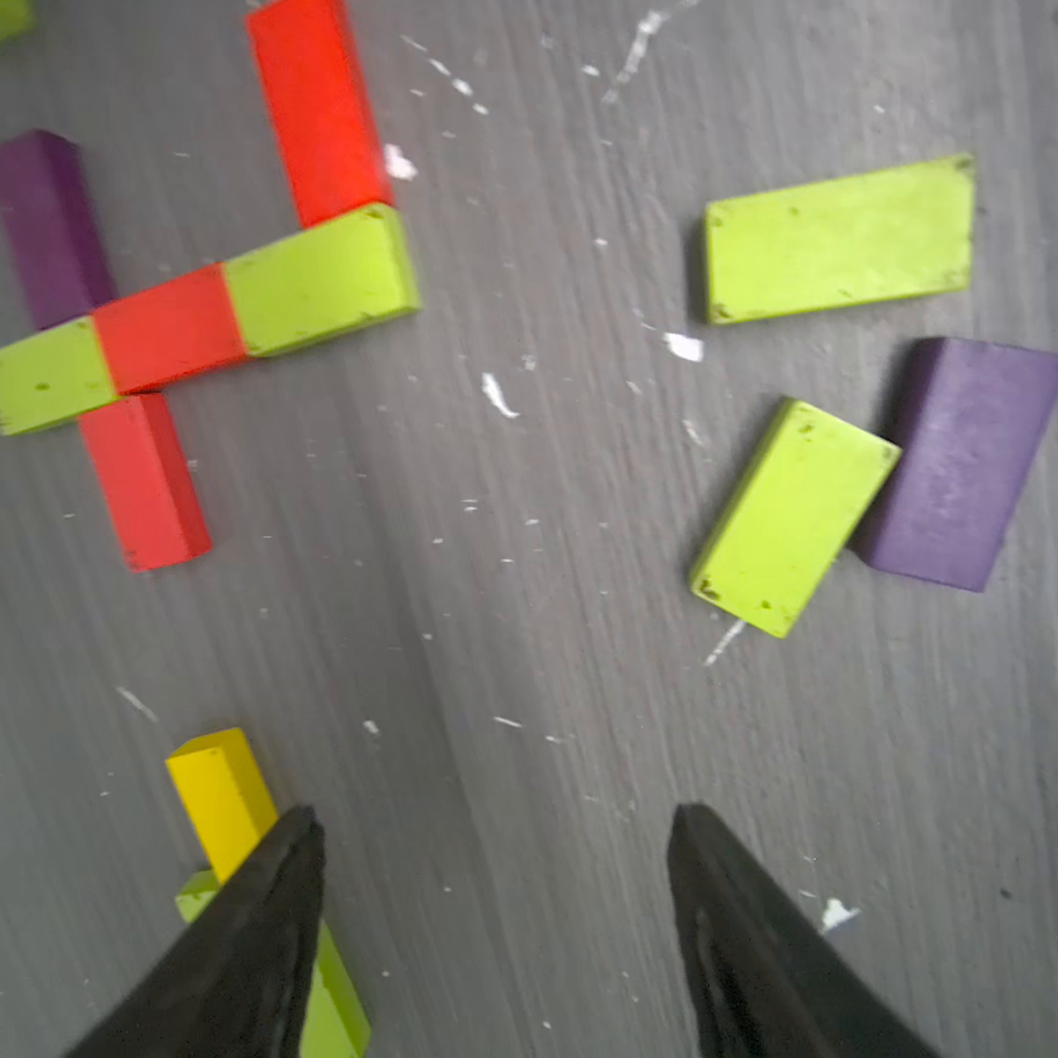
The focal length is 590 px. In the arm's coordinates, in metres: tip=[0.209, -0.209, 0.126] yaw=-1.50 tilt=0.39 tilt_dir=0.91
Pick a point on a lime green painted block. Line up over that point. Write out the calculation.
Lime green painted block: pixel (322, 284)
Going straight down, the gripper lands at: (586, 593)
Gap right in the image ≈ -0.083 m
Gap up in the image ≈ 0.096 m
Image right, in the arm's axes = (cos(yaw), sin(yaw)) = (cos(-1.50), sin(-1.50)) = (0.071, -0.997)
Image up, in the arm's axes = (-sin(yaw), cos(yaw)) = (0.997, 0.071)
Move = gap right · image right + gap up · image up = -0.083 · (0.071, -0.997) + 0.096 · (0.997, 0.071) = (0.090, 0.090) m
Target = tip + move = (0.209, -0.209) + (0.090, 0.090) = (0.299, -0.119) m
Distance to move = √(0.090² + 0.090²) = 0.127 m
Lined up to begin with (within 0.02 m)? 0.127 ≥ 0.02, so no
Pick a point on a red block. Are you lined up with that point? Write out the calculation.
Red block: pixel (304, 38)
Going straight down, the gripper lands at: (586, 593)
Gap right in the image ≈ -0.085 m
Gap up in the image ≈ 0.161 m
Image right, in the arm's axes = (cos(yaw), sin(yaw)) = (cos(-1.50), sin(-1.50)) = (0.071, -0.997)
Image up, in the arm's axes = (-sin(yaw), cos(yaw)) = (0.997, 0.071)
Move = gap right · image right + gap up · image up = -0.085 · (0.071, -0.997) + 0.161 · (0.997, 0.071) = (0.154, 0.096) m
Target = tip + move = (0.209, -0.209) + (0.154, 0.096) = (0.363, -0.113) m
Distance to move = √(0.154² + 0.096²) = 0.181 m
Lined up (within 0.02 m)? 0.181 ≥ 0.02, so no
